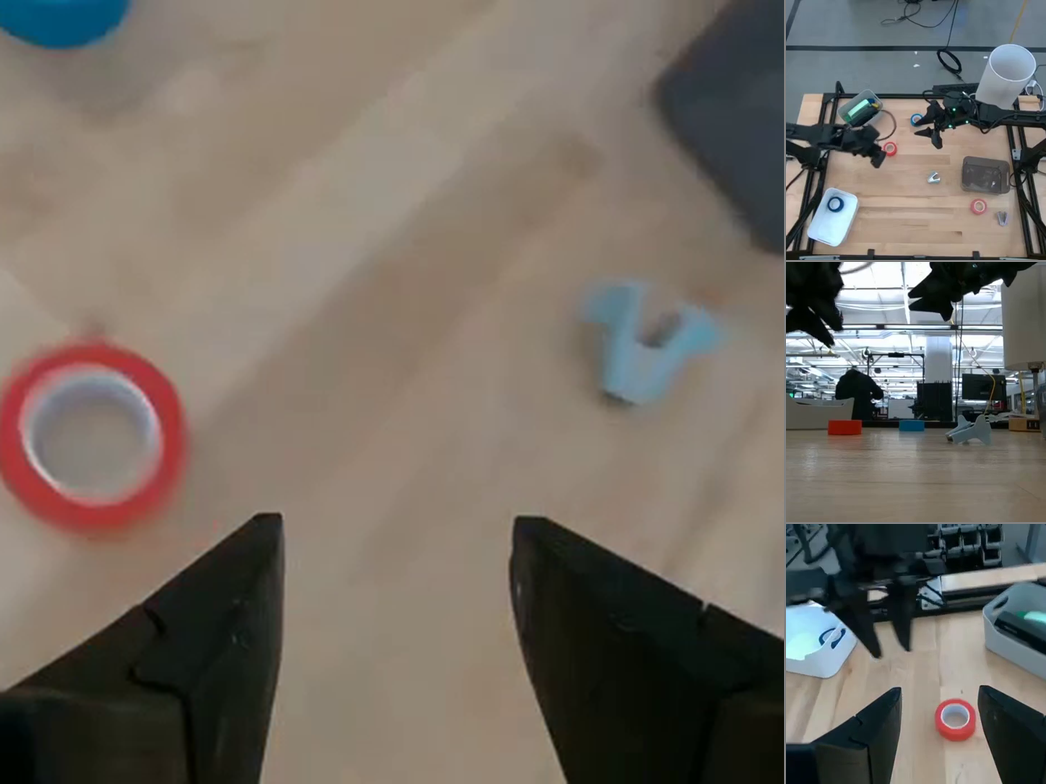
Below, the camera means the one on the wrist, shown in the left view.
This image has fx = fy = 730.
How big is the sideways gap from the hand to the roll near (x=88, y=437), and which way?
9.4 cm to the left.
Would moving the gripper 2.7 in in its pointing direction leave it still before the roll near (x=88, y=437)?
Yes.
